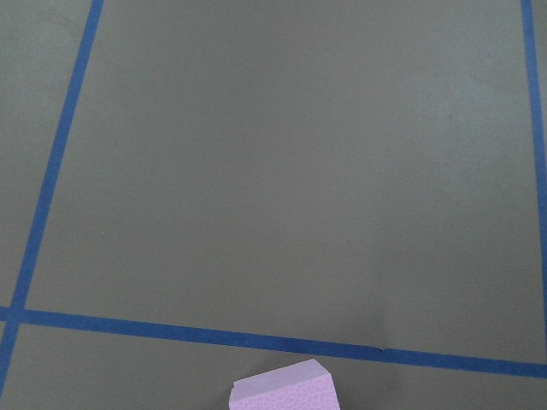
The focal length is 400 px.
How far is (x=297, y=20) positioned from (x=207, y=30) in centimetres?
8.2

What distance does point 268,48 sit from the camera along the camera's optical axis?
35.2 centimetres

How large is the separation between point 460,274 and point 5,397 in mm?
346

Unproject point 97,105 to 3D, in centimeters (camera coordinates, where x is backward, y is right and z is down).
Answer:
(-32.9, -14.6, -8.4)

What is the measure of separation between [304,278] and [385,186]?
0.102 metres

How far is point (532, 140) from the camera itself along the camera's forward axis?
347mm

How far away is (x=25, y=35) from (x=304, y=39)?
24.2 centimetres

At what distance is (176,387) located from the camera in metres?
0.282

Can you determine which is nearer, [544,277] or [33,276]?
[33,276]

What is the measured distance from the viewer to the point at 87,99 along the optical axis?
33.0 centimetres

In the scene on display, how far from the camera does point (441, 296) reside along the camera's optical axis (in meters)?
0.309

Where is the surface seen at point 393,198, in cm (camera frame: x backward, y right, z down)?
(-32.6, 9.9, -0.7)

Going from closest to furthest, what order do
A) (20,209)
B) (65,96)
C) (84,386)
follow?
(84,386) → (20,209) → (65,96)

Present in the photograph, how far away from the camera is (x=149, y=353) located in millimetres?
287

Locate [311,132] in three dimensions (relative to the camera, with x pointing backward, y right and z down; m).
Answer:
(-0.335, 0.032, -0.063)

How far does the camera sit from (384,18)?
0.368m

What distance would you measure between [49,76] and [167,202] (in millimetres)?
150

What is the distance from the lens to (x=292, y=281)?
305 mm

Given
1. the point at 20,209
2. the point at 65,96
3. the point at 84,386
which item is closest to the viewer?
the point at 84,386

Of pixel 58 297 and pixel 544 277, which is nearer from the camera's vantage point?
pixel 58 297

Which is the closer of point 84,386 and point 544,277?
point 84,386

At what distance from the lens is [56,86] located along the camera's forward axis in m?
0.330

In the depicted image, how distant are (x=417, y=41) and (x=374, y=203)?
0.533 ft
